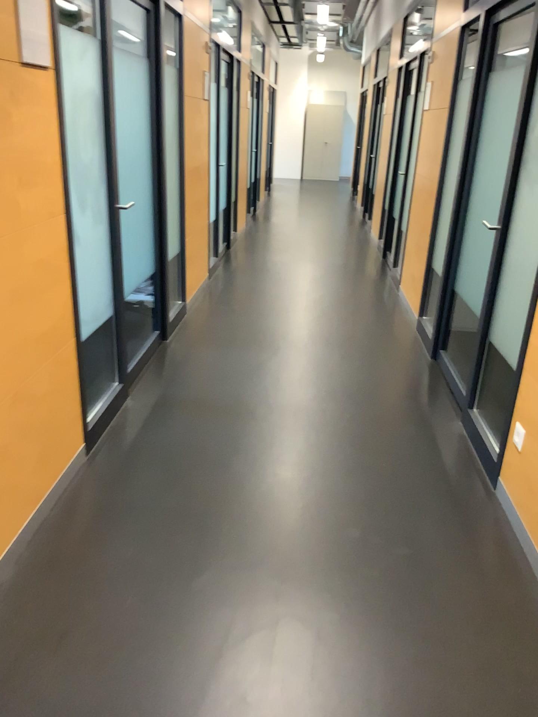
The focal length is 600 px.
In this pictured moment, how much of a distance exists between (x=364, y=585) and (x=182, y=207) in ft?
10.8

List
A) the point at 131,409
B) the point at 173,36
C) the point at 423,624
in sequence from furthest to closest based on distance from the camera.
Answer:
the point at 173,36 → the point at 131,409 → the point at 423,624

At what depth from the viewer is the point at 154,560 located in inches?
82.1

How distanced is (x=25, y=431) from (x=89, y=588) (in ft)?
1.87

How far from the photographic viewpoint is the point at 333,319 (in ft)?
15.5

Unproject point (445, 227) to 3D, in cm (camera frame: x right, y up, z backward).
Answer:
(113, 84, -385)

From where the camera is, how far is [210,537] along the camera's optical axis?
2.21 metres

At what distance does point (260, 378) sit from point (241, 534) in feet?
4.75

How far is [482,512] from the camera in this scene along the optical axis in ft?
7.97

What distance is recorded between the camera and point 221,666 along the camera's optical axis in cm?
169

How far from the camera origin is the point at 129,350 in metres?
3.71

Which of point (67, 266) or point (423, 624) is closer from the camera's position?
point (423, 624)

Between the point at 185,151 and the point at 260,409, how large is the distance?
230 centimetres

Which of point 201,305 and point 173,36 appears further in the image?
point 201,305

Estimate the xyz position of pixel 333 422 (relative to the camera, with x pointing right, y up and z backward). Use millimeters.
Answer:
(328, -345, -3092)

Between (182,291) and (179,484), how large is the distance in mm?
2449

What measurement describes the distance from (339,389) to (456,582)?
1.56m

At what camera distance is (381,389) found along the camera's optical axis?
3.51 metres

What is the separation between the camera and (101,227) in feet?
9.22

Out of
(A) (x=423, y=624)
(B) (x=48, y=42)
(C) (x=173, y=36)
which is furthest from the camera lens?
(C) (x=173, y=36)

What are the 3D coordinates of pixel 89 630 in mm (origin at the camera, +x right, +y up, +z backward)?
(-542, -822, -1793)

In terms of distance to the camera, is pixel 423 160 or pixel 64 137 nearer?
pixel 64 137

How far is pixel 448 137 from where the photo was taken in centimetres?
407
